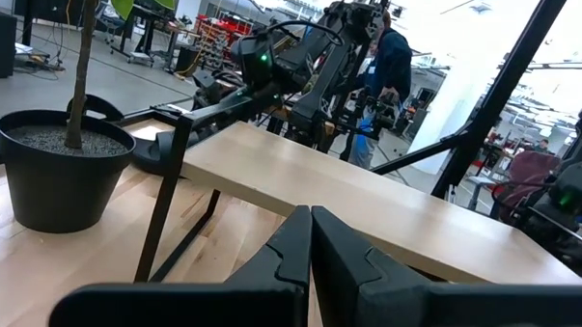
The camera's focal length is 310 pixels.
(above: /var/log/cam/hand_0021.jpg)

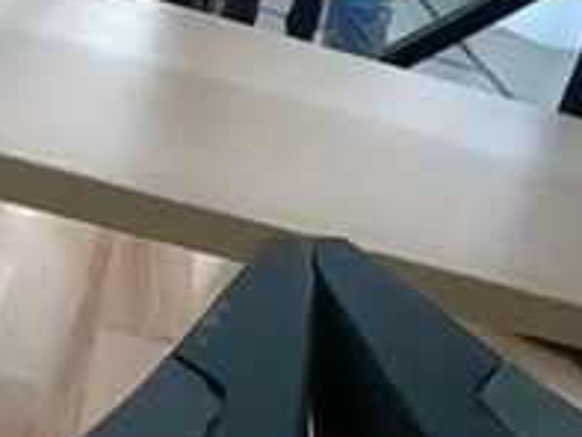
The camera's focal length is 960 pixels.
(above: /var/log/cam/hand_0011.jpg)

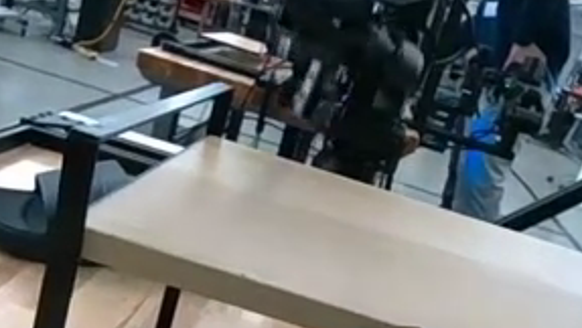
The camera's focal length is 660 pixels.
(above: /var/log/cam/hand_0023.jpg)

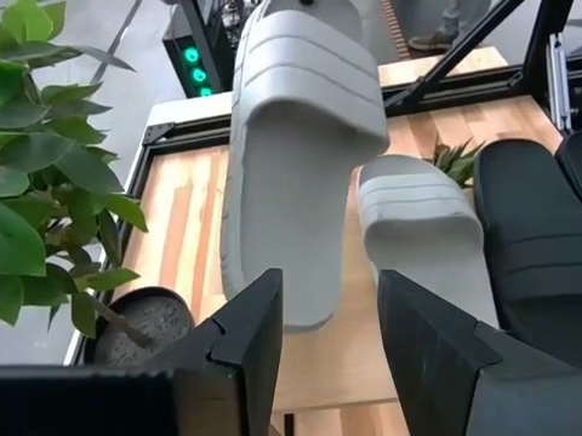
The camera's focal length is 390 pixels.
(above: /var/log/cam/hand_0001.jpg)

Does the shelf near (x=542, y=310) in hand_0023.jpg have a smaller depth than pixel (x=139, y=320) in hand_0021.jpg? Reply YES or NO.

NO

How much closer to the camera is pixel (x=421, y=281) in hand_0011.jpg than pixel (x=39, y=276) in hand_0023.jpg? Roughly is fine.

254 mm

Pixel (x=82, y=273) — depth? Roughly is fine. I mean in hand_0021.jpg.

296 mm

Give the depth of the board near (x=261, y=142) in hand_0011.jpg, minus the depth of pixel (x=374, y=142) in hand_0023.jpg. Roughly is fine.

-428 mm

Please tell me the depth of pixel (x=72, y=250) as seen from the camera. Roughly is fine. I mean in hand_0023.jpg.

238 mm

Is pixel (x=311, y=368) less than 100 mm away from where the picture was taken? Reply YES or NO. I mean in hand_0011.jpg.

YES

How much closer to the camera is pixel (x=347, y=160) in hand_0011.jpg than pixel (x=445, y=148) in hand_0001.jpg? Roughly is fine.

215 mm

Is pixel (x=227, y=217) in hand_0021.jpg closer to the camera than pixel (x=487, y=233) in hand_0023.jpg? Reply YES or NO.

NO

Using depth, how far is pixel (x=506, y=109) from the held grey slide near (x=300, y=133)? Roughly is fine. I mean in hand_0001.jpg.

605 mm

